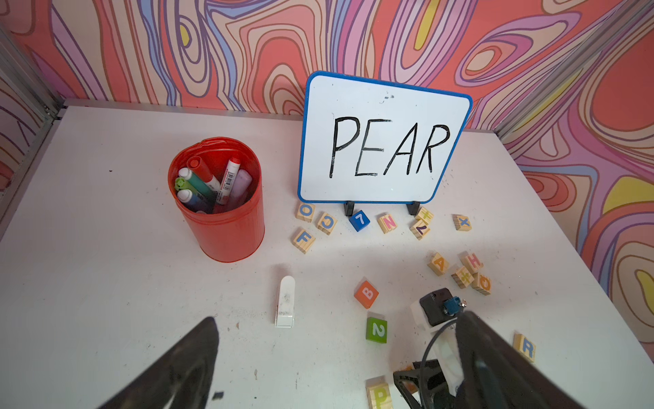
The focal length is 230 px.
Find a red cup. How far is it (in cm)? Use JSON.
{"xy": [228, 233], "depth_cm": 28.0}
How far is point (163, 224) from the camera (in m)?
0.371
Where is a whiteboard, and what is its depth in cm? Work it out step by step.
Pixel: (366, 118)
Edge pixels: (372, 202), (391, 83)
Span in pixels = sqrt((391 - 372)**2 + (202 - 83)**2) = 121 px
Physical span ~ 20.7 cm
Depth = focal length * physical span / span in pixels = 230 * 20.7 / 121 = 39.3 cm
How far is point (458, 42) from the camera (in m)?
0.538
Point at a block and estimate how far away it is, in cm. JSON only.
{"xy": [525, 347], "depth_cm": 40.1}
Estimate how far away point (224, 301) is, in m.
0.339
